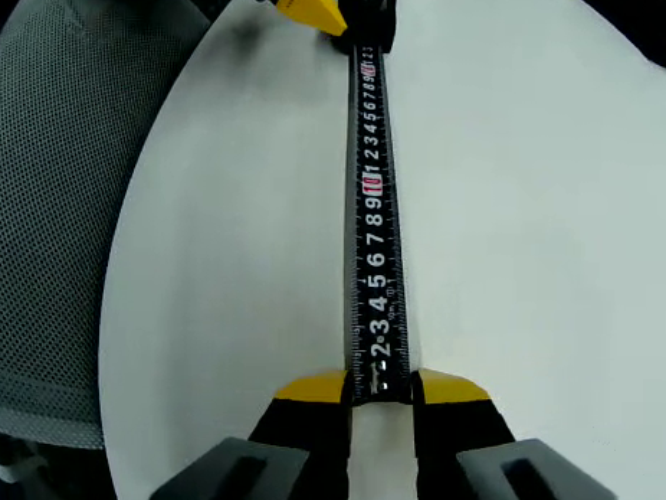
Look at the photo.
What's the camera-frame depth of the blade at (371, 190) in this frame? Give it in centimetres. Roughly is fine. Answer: Around 14 cm
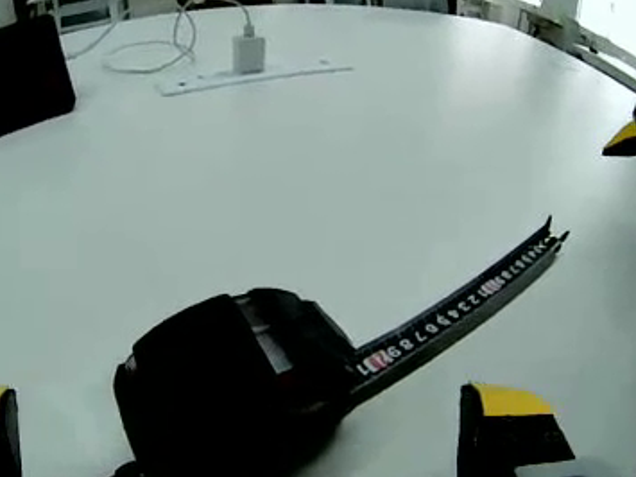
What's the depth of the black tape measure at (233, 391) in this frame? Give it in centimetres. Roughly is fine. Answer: Around 10 cm
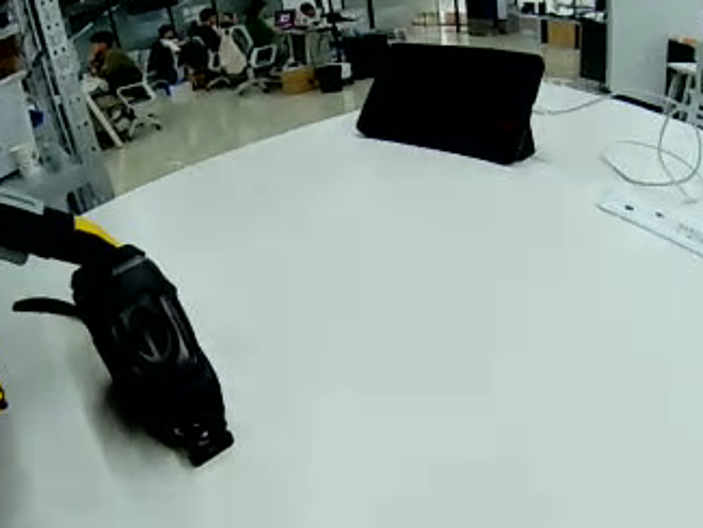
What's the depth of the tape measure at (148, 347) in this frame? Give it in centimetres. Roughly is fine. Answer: Around 18 cm
